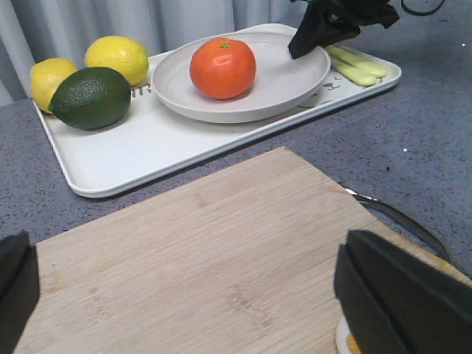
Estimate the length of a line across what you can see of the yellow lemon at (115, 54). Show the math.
Actual size ≈ 7.6 cm
Edge pixels: (91, 45), (148, 68)
Apparent size = √((148 − 91)² + (68 − 45)²) = 61 px
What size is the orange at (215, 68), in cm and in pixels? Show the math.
Actual size ≈ 7.2 cm
Edge pixels: (189, 68), (255, 68)
Apparent size = 255 − 189 = 66 px
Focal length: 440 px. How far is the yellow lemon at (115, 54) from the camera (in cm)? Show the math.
Depth = focal length × actual size ÷ apparent size = 440 × 7.6 ÷ 61 = 54.8 cm
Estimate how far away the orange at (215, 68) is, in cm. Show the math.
Depth = focal length × actual size ÷ apparent size = 440 × 7.2 ÷ 66 = 48.0 cm
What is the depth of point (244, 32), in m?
0.63
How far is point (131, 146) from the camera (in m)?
0.45
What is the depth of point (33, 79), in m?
0.50
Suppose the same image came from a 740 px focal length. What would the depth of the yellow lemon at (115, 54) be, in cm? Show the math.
Depth = focal length × actual size ÷ apparent size = 740 × 7.6 ÷ 61 = 92.2 cm
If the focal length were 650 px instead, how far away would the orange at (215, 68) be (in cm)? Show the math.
Depth = focal length × actual size ÷ apparent size = 650 × 7.2 ÷ 66 = 70.9 cm
